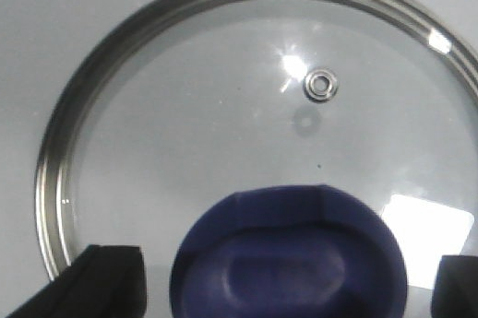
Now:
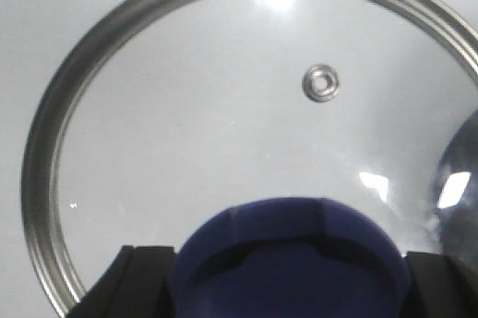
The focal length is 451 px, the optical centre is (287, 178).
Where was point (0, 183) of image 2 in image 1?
out of view
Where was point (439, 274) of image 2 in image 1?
on the gripper
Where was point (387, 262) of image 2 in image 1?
on the gripper
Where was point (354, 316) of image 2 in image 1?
moved
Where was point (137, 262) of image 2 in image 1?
on the gripper
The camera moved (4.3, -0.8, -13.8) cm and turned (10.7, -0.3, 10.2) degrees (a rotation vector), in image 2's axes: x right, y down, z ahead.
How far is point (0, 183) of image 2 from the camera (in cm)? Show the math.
In image 1: out of view, so can't triangulate
Depth ≈ 30.2 cm
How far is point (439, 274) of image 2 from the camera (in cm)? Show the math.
In image 1: it moves with the camera, so can't triangulate
Depth ≈ 10.4 cm
